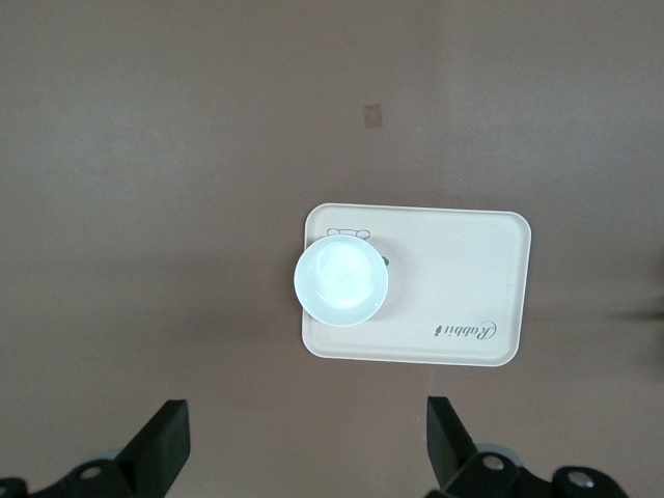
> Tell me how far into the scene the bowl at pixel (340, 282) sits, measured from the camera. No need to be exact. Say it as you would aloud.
five hundred forty-seven millimetres
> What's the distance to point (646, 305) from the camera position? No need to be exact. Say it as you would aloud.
five hundred fifty-five millimetres
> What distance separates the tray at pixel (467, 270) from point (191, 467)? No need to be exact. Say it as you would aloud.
five hundred twelve millimetres
